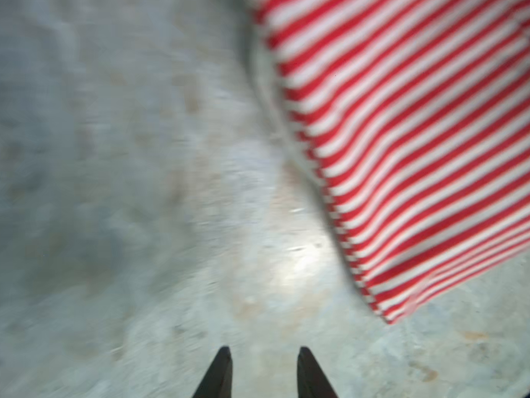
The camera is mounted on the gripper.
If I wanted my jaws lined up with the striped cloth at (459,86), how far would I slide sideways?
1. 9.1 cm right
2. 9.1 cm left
1
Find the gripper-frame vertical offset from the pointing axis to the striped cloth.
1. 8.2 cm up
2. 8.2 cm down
1
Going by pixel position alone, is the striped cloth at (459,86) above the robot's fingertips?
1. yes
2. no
1
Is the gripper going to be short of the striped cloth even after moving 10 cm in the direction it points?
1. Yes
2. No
2
